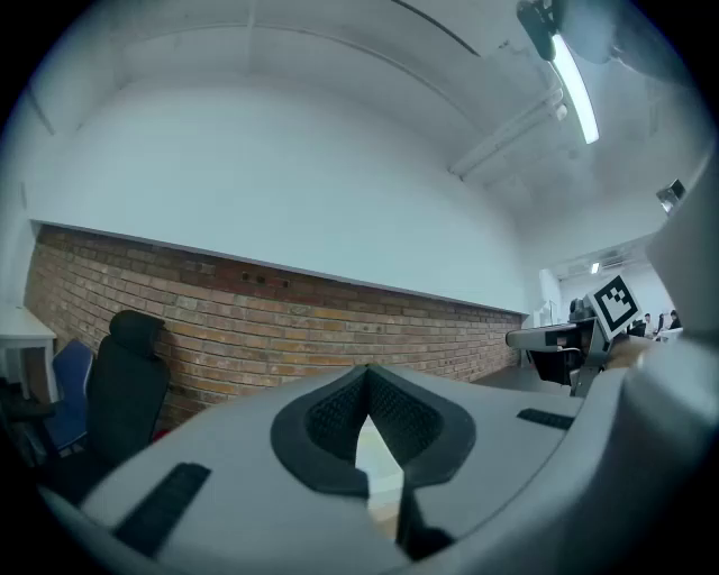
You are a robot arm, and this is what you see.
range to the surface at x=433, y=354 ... 109.5 cm.
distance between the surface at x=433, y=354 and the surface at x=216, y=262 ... 139.9 cm.
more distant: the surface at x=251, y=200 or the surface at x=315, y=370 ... The surface at x=315, y=370.
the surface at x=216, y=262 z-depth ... 65.3 cm.
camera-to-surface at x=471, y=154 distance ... 123.2 cm.
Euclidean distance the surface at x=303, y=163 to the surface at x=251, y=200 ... 36.0 cm.
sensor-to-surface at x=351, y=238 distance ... 81.7 cm.
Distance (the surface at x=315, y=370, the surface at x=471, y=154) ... 217.1 cm.
